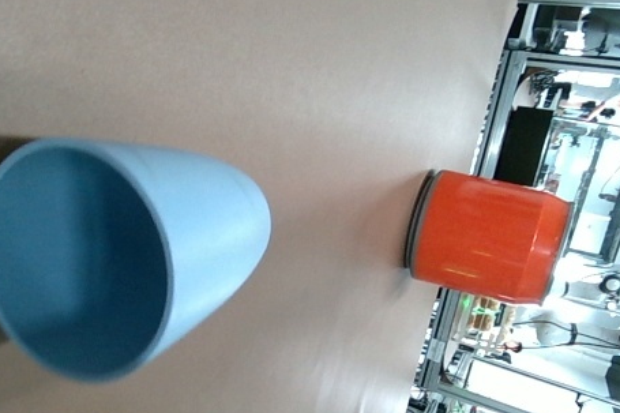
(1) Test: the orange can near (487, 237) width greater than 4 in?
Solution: Yep.
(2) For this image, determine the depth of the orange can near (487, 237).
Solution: 27.9 in.
